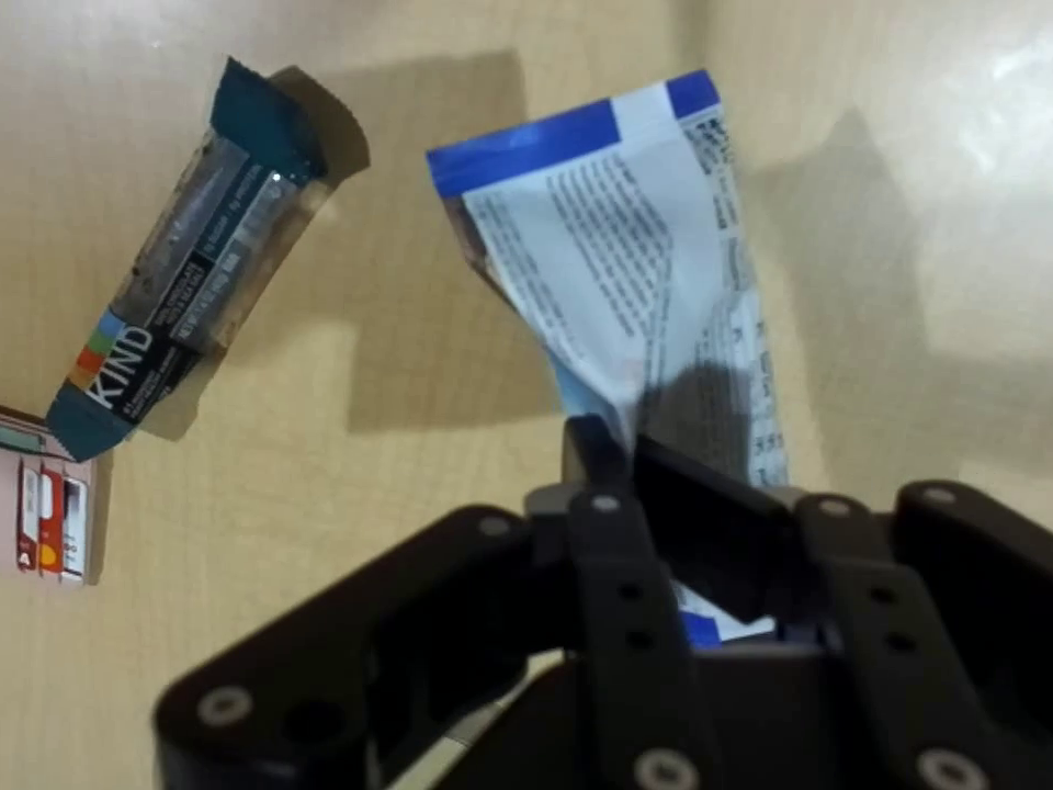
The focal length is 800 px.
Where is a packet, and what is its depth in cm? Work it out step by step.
Location: (260, 160)
Endpoints: (139, 251), (247, 306)
Span in pixels = sqrt((247 - 139)^2 + (306 - 251)^2) = 121 px
Real span: about 4.2 cm
Distance = focal length * real span / span in pixels = 800 * 4.2 / 121 = 27.8 cm
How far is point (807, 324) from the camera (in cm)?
28.1
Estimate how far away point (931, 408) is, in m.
0.286
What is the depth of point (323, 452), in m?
0.329
